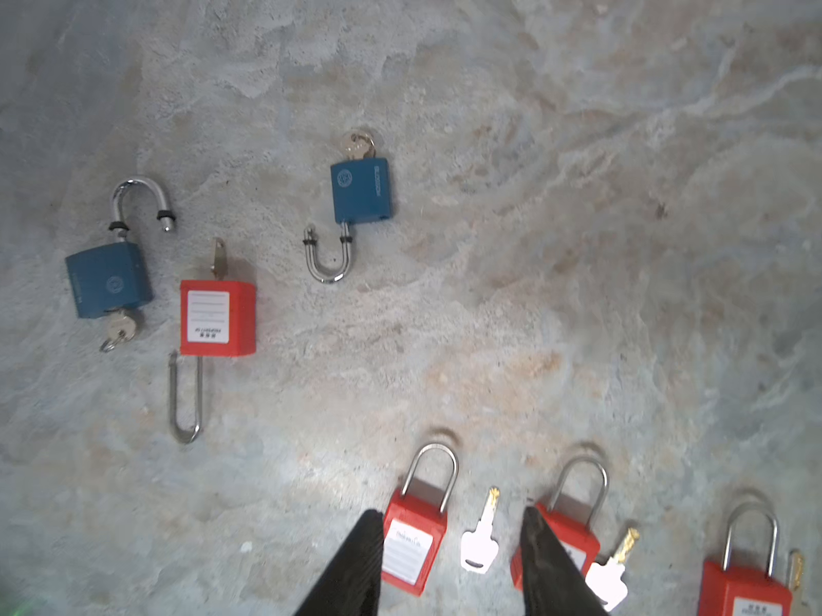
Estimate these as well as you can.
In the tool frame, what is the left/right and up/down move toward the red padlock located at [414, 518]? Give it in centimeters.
1.5 centimeters left; 10.5 centimeters down
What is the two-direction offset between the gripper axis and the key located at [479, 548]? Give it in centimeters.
2.7 centimeters right; 13.8 centimeters down
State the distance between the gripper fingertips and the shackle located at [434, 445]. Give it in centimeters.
13.8 centimeters
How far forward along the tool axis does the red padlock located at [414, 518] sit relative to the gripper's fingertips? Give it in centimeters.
8.2 centimeters
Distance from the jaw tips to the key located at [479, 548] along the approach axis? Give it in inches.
3.3 inches
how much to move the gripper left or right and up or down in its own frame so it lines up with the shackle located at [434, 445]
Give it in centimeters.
0.3 centimeters left; 8.0 centimeters down
